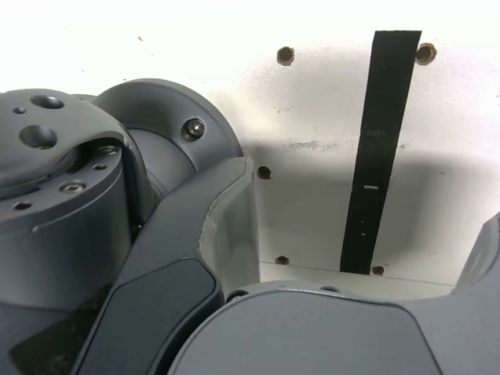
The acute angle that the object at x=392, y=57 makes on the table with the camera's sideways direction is 88 deg.
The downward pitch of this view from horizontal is 58 deg.
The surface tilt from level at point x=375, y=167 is 1 deg.
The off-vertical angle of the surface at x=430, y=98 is 90 deg.
